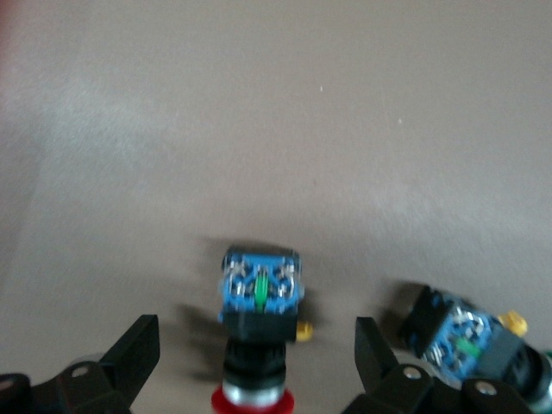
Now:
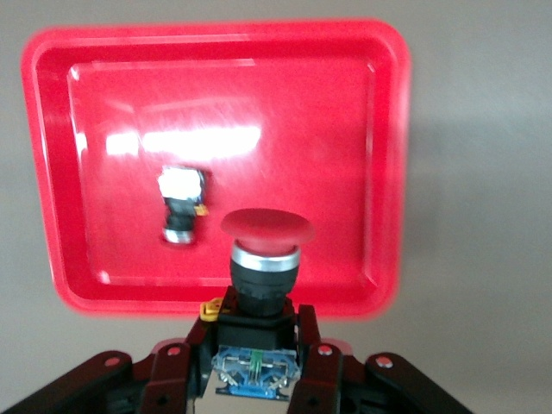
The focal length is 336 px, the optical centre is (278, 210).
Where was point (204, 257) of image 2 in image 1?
out of view
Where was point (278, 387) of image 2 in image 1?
moved
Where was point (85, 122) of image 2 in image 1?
out of view
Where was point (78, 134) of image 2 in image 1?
out of view
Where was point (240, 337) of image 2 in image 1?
moved
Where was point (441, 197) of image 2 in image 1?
[38, 183]
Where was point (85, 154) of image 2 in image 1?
out of view
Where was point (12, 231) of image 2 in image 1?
out of view
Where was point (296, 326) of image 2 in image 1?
on the gripper
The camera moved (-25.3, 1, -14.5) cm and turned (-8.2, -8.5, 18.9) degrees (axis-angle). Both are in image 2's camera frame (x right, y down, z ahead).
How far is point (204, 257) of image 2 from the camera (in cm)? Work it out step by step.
In image 1: out of view, so can't triangulate
Depth ≈ 34.4 cm
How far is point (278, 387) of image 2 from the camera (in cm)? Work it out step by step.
In image 1: it moved, so can't triangulate
Depth ≈ 14.3 cm
